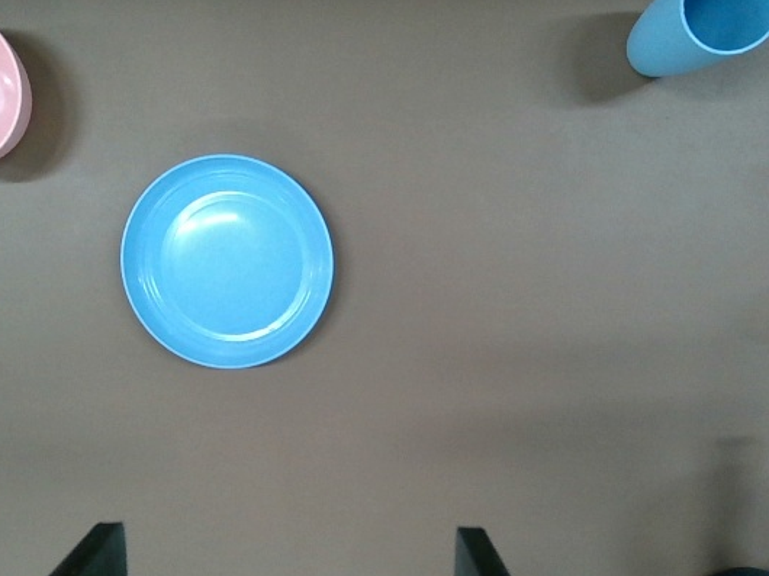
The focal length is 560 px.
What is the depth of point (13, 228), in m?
0.54
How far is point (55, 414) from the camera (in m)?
0.58
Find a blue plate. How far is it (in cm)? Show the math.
Position in the image: (228, 247)
Opposite edges: (227, 155), (227, 367)
Size in pixels = 367 − 155 = 212 px
True size ≈ 20.0 cm
Depth = focal length × true size ÷ size in pixels = 560 × 20.0 ÷ 212 = 52.8 cm
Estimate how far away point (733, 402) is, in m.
0.57
